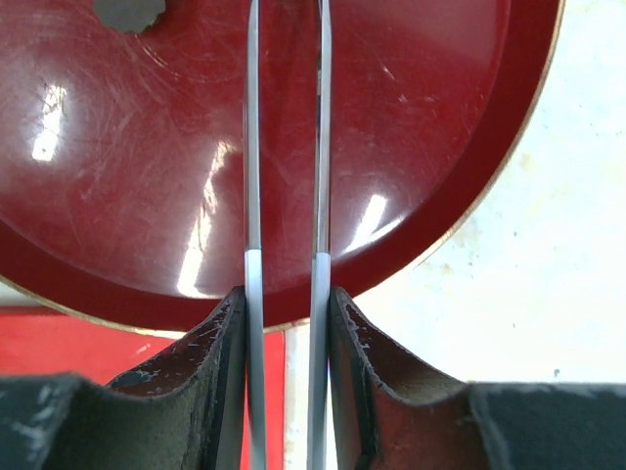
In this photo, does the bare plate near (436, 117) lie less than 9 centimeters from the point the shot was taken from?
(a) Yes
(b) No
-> (b)
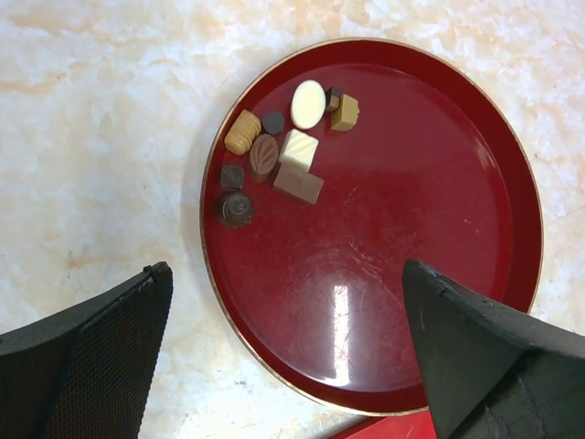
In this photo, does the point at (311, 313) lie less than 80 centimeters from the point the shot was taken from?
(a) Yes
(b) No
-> (a)
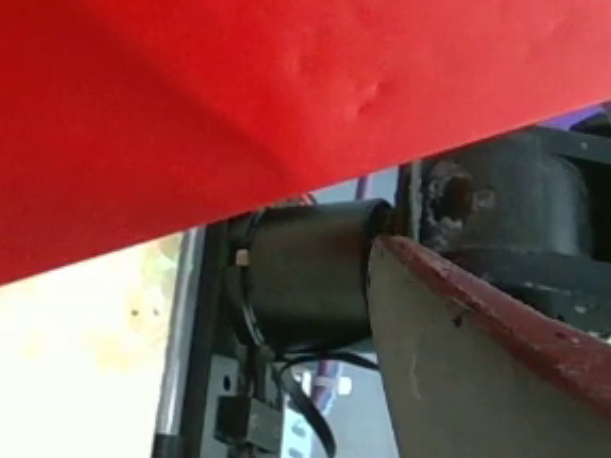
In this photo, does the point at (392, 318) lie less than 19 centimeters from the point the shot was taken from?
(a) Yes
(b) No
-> (a)
